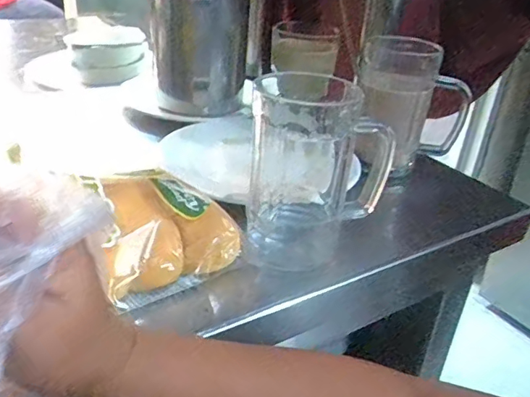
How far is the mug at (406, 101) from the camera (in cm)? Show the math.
Opposite edges: (401, 36), (401, 172)
Actual size ≈ 13.8 cm
Apparent size = 172 - 36 = 136 px
Focal length ≈ 520 px
Depth = focal length · actual size / apparent size = 520 · 13.8 / 136 = 52.8 cm
